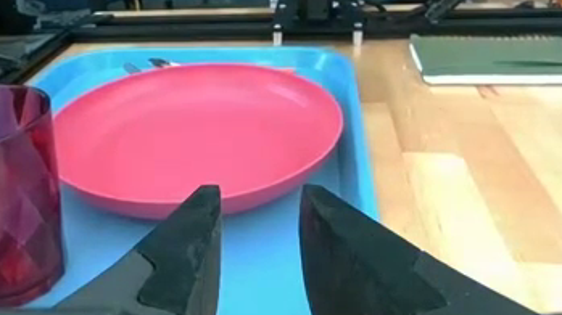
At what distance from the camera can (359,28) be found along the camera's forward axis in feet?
2.497

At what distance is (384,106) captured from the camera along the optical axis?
1.949ft

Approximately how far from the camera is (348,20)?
0.768 metres

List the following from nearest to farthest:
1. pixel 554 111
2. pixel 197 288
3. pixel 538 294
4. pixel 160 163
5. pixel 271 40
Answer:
pixel 197 288
pixel 538 294
pixel 160 163
pixel 554 111
pixel 271 40

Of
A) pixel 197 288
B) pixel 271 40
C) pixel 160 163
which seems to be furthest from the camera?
pixel 271 40

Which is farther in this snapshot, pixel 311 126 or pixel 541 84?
pixel 541 84

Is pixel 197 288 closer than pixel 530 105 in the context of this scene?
Yes

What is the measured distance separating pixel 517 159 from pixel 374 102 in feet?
0.548

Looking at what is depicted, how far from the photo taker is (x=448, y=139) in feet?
1.725

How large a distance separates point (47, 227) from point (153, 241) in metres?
0.266

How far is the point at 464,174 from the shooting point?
0.466 m

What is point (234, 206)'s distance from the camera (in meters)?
0.358

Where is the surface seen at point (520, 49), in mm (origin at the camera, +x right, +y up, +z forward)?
(306, 142, 708)

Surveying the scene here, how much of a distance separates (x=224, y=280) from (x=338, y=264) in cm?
27.7

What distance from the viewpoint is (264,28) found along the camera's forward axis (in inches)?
30.17

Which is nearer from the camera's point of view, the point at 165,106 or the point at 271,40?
the point at 165,106

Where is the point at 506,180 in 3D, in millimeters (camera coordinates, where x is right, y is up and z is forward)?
(183, -18, 458)

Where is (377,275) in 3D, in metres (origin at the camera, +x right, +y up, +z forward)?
(0.012, -0.015, 0.070)

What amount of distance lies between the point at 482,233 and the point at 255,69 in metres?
0.274

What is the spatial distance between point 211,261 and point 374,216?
291 millimetres

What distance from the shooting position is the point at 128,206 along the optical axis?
35.3cm

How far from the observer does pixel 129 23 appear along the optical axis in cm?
82.3

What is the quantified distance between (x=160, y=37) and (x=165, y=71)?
245 millimetres
